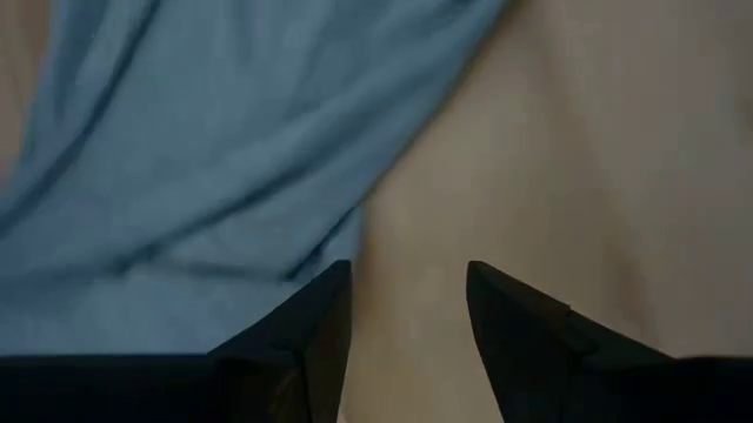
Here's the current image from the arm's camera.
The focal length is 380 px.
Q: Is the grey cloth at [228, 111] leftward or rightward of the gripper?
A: Should be left.
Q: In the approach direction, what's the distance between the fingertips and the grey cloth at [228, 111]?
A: Roughly 10.5 centimetres.
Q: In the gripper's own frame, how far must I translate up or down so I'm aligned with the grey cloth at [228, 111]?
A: The gripper should go 3.9 centimetres up.
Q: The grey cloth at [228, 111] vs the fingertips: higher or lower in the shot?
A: In the shot, the grey cloth at [228, 111] appears higher than the fingertips.
